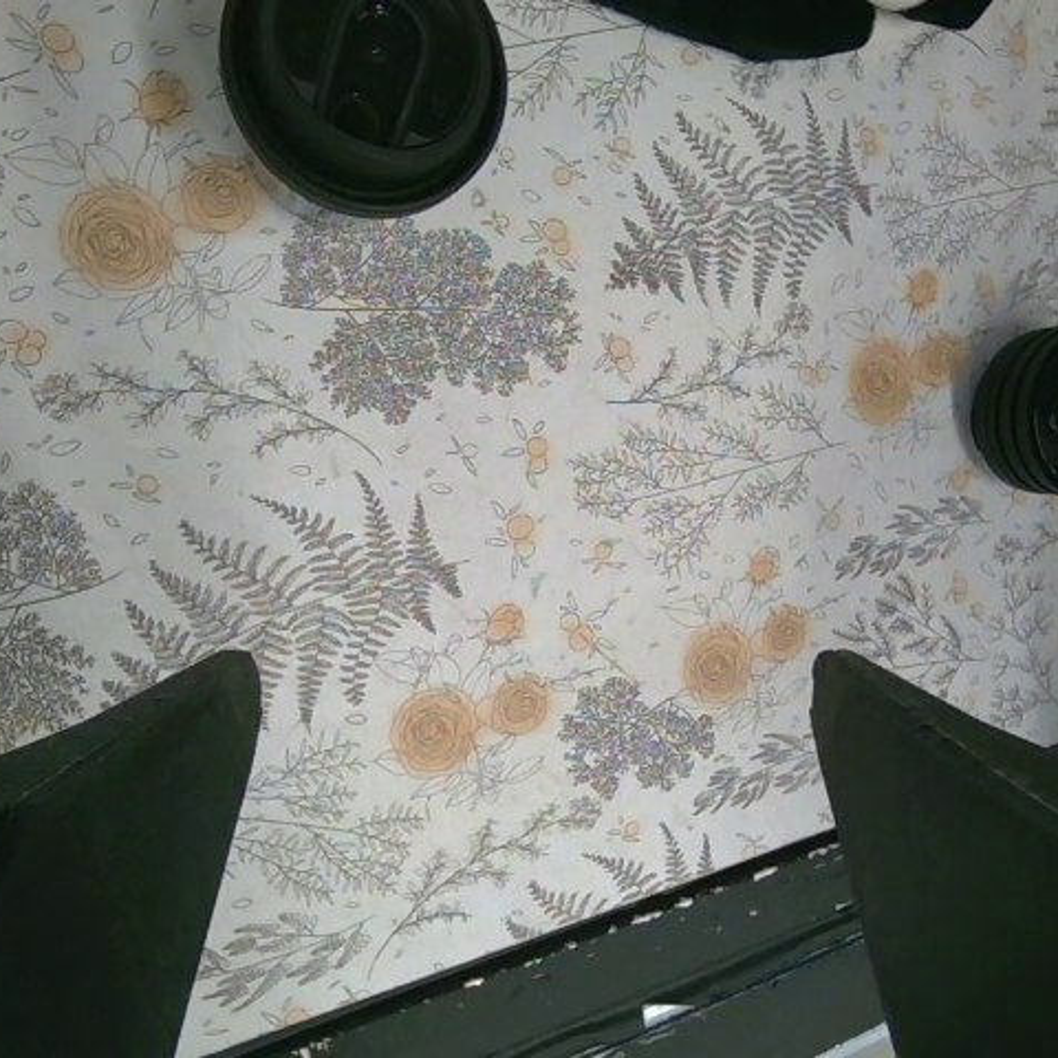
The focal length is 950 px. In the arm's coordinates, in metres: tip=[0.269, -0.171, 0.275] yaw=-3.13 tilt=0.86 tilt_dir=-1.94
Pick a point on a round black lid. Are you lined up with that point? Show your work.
Round black lid: at (364, 78)
Spot straight below the gripper: (292, 532)
Gap right in the picture ≈ 0.008 m
Gap up in the picture ≈ 0.146 m
Picture right, in the arm's axes = (cos(yaw), sin(yaw)) = (cos(-3.13), sin(-3.13)) = (-1.000, -0.012)
Picture up, in the arm's axes = (-sin(yaw), cos(yaw)) = (0.012, -1.000)
Move = gap right · picture right + gap up · picture up = 0.008 · (-1.000, -0.012) + 0.146 · (0.012, -1.000) = (-0.006, -0.146) m
Goal = tip + move = (0.269, -0.171) + (-0.006, -0.146) = (0.263, -0.317) m
Length of the move = √((-0.006)² + (-0.146)²) = 0.146 m
Lined up (within 0.02 m)? 0.146 ≥ 0.02, so no
